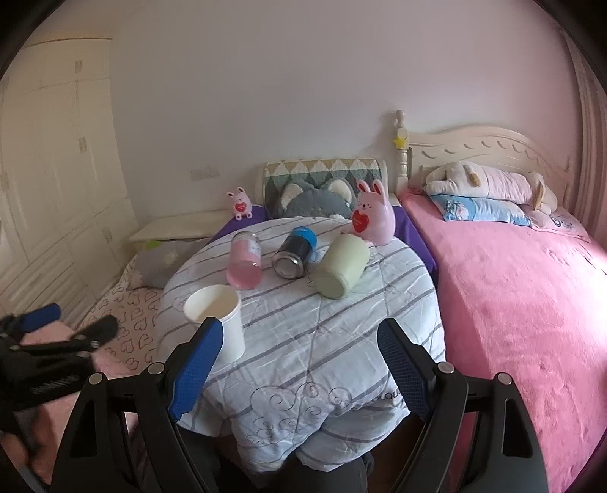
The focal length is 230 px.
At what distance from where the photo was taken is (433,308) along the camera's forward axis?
0.353 metres

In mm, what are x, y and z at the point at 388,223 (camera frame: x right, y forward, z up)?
(201, 496, 83)

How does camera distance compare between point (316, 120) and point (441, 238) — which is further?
point (316, 120)

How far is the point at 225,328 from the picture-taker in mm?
251

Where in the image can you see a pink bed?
(531, 303)

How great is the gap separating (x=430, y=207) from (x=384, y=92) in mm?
718

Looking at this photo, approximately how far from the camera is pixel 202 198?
1.637 meters

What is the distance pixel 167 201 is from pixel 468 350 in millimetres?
2103

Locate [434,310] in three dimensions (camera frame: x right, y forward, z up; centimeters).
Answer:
(23.7, 35.3, -8.8)

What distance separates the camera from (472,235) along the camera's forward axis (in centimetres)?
79.7

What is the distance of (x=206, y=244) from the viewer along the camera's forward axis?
1.203m

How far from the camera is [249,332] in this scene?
0.342 meters

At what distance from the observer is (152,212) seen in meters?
1.792

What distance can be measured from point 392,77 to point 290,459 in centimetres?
166.4

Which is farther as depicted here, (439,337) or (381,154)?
(381,154)

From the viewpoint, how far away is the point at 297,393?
253 millimetres

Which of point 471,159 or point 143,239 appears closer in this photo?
point 471,159

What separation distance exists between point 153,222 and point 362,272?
6.196ft
